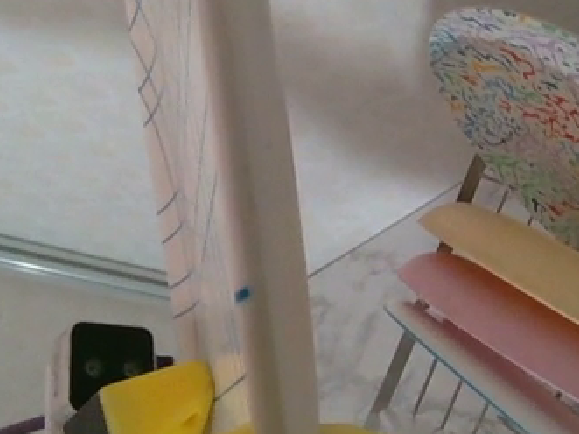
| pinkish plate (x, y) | (553, 366) |
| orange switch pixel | not found |
